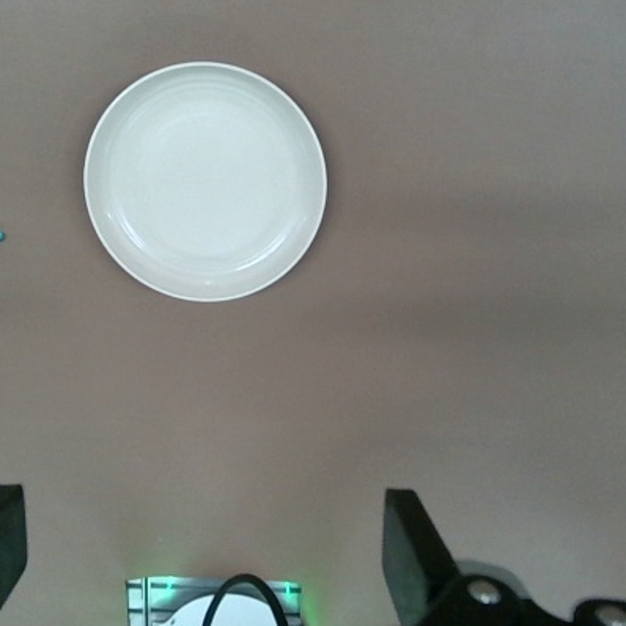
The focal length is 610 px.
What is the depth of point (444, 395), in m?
0.593
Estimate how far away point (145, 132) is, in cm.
50.0
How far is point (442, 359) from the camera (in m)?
0.579
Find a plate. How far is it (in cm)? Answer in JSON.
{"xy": [203, 175], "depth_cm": 51.4}
